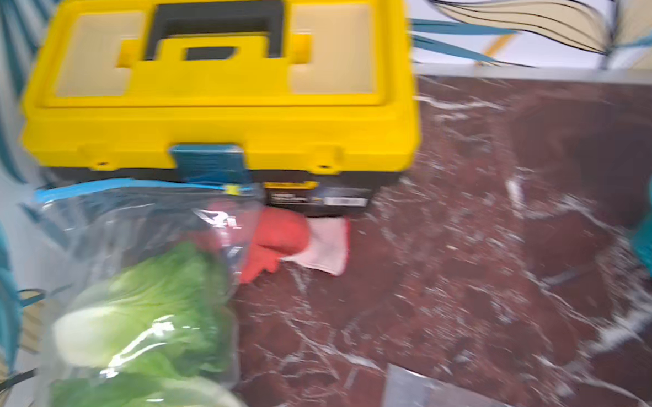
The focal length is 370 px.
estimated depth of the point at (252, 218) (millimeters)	361
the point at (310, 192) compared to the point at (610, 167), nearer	point at (310, 192)
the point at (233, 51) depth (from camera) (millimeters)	324
